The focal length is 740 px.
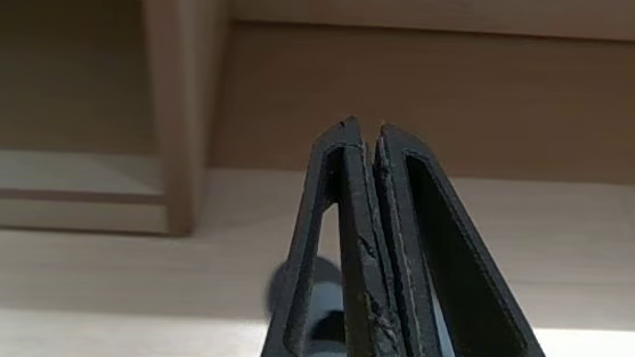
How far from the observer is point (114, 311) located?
2.912 feet

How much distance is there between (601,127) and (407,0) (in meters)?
0.403

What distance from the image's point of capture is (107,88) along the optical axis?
107.3 centimetres

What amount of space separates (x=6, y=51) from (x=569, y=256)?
88.1cm

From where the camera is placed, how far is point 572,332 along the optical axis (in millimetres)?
902

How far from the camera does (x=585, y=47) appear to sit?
134.5cm

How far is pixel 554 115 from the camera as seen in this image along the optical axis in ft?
3.933

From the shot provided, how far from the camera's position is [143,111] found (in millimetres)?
1033

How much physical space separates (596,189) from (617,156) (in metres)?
0.093

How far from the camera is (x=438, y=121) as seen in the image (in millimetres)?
1171

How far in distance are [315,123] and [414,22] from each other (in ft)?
1.146

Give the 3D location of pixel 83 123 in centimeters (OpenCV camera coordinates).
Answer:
(-32.4, -7.7, 101.5)

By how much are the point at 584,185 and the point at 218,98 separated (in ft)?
1.893

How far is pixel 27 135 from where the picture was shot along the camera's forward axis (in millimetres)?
994

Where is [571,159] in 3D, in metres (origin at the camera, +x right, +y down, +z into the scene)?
(0.390, -0.031, 1.128)

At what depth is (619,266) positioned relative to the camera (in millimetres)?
980

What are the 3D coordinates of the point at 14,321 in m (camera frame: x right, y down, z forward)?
(-0.361, 0.169, 0.871)
